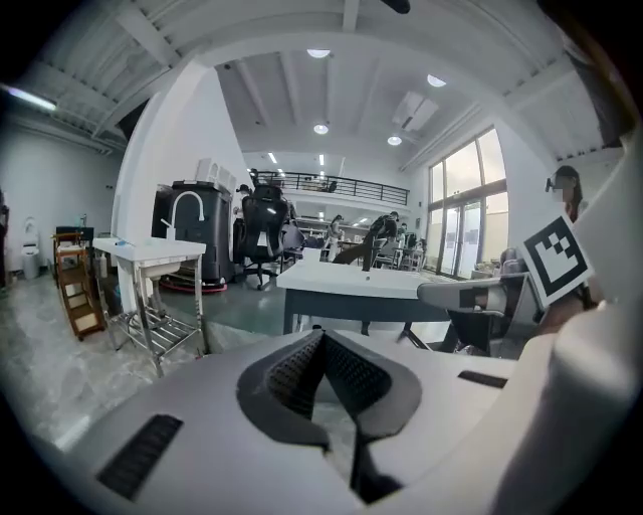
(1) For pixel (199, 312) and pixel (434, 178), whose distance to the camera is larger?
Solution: Pixel (434, 178).
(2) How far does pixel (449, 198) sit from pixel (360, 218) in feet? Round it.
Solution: 12 feet.
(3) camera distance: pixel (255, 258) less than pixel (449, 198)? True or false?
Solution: True.
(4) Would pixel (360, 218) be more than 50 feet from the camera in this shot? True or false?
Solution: False.
